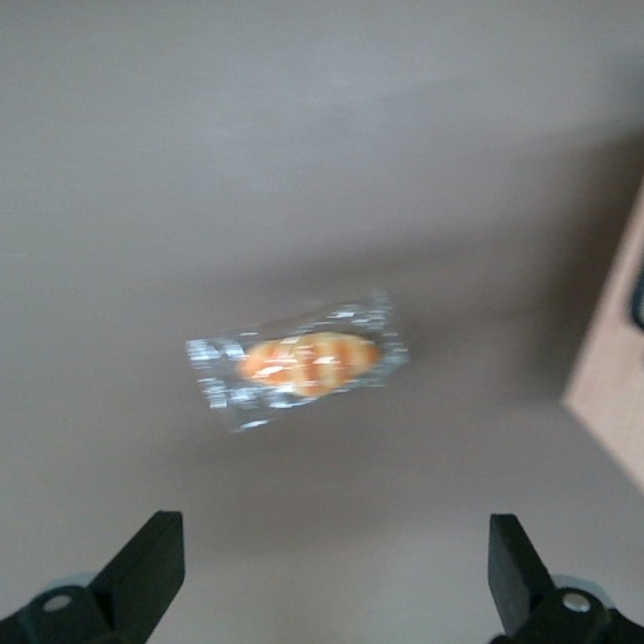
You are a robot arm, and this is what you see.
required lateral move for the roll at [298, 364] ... left
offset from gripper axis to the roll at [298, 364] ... left 5.7 centimetres, then down 3.9 centimetres
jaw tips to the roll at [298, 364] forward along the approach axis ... 34.0 centimetres
